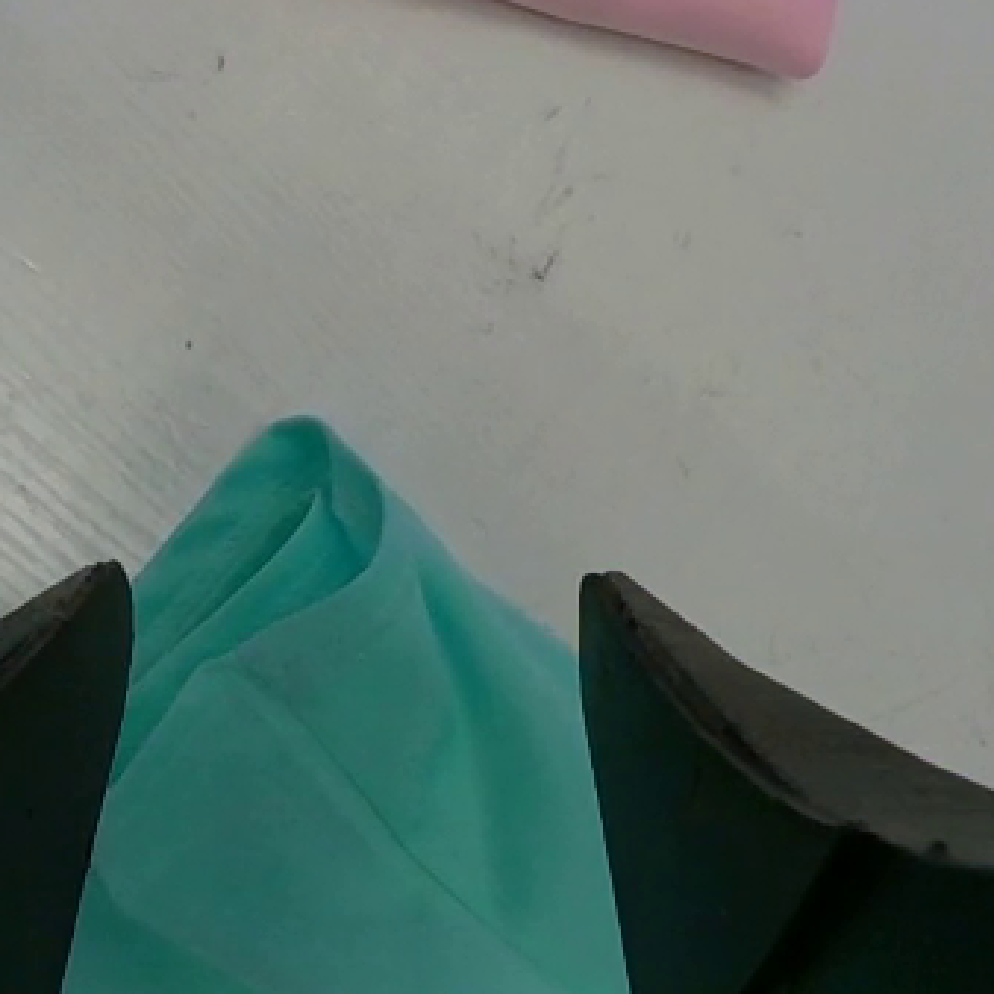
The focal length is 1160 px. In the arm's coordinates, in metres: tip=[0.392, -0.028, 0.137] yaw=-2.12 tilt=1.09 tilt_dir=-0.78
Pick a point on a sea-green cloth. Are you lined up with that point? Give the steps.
Sea-green cloth: pixel (348, 936)
Going straight down, the gripper lands at: (180, 608)
Error right in the image: about 0.035 m
Error up in the image: about -0.067 m
Image right, in the arm's axes = (cos(yaw), sin(yaw)) = (cos(-2.12), sin(-2.12)) = (-0.522, -0.853)
Image up, in the arm's axes = (-sin(yaw), cos(yaw)) = (0.853, -0.522)
Move = error right * image right + error up * image up = 0.035 * (-0.522, -0.853) + (-0.067) * (0.853, -0.522) = (-0.075, 0.005) m
Target = tip + move = (0.392, -0.028) + (-0.075, 0.005) = (0.317, -0.023) m
Length of the move = sqrt((-0.075)^2 + 0.005^2) = 0.075 m
Lined up (within 0.02 m)? 0.075 >= 0.02, so no
